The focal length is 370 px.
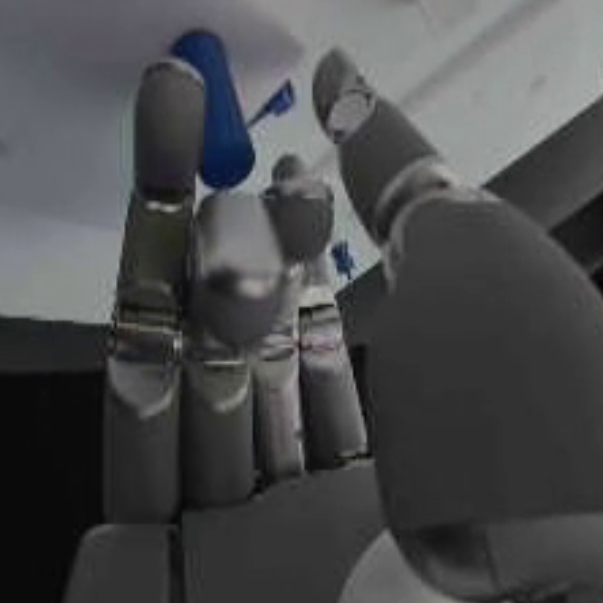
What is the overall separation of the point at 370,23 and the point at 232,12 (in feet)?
0.202

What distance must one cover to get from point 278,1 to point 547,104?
0.209 meters

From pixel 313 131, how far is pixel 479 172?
0.168 metres

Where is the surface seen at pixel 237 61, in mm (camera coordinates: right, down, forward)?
(-24, -65, 114)

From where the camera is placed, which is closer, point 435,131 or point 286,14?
point 286,14

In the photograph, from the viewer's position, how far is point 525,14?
131mm

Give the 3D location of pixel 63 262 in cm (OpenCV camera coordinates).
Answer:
(-13.3, -1.4, 18.3)

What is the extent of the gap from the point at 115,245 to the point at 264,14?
13.7cm

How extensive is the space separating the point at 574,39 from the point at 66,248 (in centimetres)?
29.9

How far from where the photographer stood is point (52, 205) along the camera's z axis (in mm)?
146

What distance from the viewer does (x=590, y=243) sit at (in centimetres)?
116.3

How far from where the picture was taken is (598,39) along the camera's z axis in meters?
0.159

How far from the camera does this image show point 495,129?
21.1 centimetres

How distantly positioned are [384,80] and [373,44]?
2.2 centimetres

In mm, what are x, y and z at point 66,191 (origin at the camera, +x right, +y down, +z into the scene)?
(-106, -36, 143)

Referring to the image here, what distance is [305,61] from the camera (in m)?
0.136

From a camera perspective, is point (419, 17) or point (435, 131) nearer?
point (419, 17)

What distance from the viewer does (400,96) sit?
0.170 metres

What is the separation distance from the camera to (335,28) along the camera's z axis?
0.126 meters

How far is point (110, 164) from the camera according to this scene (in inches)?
5.53
